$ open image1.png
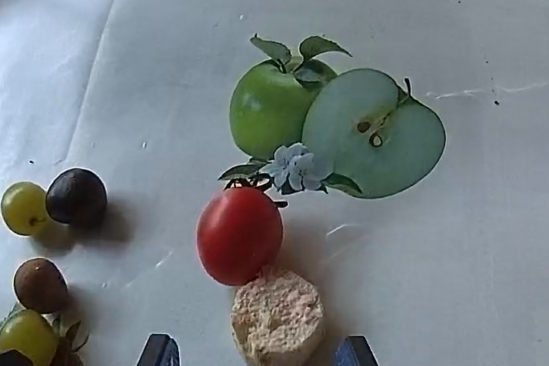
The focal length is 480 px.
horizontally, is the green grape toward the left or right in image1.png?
Left
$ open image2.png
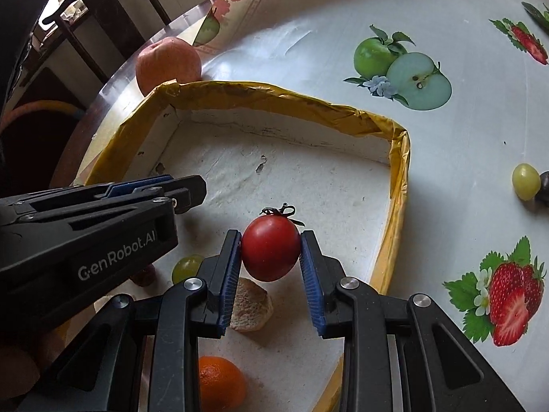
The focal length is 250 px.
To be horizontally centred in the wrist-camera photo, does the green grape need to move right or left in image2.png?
Right
